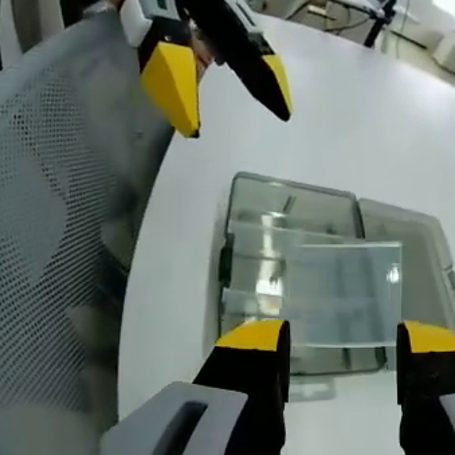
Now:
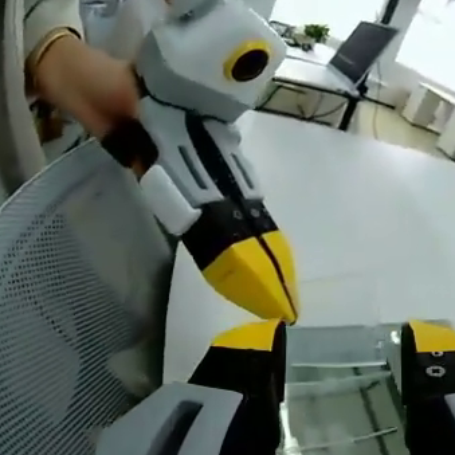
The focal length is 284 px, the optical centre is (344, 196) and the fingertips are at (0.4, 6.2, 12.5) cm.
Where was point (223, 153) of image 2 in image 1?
[229, 3]
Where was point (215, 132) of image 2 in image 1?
out of view
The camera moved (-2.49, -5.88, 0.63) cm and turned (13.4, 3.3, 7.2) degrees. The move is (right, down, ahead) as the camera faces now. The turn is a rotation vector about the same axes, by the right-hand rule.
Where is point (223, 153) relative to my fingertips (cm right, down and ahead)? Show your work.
Same point in image 1: (229, 3)
Lens distortion: too large to triangulate
Depth by eye: about 15.4 cm
Right of the camera: about -7.1 cm
Down from the camera: about -2.5 cm
Offset = (right, down, depth) - fingertips = (-7.1, -2.5, 15.4) - (0.4, 6.2, 12.5) = (-7.5, -8.7, 2.9) cm
If I closed now, would that point be between the fingertips? no
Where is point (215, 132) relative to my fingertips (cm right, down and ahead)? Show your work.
Same point in image 1: out of view, so can't triangulate
Depth by eye: about 15.7 cm
Right of the camera: about -7.8 cm
Down from the camera: about -3.9 cm
Offset = (right, down, depth) - fingertips = (-7.8, -3.9, 15.7) - (0.4, 6.2, 12.5) = (-8.2, -10.1, 3.2) cm
If I closed now, would that point be between the fingertips? no
